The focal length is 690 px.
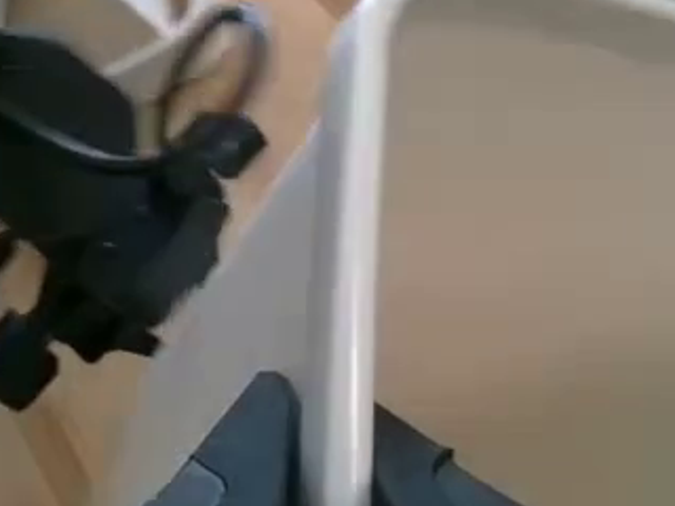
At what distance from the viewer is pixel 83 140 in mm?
209

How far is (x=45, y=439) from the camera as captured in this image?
16.83 inches

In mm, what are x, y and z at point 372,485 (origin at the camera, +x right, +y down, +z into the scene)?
(3, 24, 70)

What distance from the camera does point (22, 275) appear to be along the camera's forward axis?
1.533ft

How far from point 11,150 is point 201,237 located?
9.2 centimetres

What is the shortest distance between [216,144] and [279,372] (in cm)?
23.8

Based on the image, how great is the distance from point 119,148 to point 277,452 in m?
0.170

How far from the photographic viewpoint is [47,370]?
29.4cm

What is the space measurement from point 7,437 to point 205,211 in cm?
27.6

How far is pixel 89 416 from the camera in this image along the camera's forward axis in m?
0.425

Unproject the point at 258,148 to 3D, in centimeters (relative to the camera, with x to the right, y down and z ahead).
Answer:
(-4.1, -5.2, 34.0)

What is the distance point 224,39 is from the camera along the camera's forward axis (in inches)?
18.97

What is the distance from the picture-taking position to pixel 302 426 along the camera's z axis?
0.274 ft

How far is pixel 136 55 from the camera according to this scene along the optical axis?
460 millimetres

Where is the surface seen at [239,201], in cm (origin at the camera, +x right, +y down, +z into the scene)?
(-6.5, -3.4, 44.2)

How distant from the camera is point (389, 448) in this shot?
78 mm
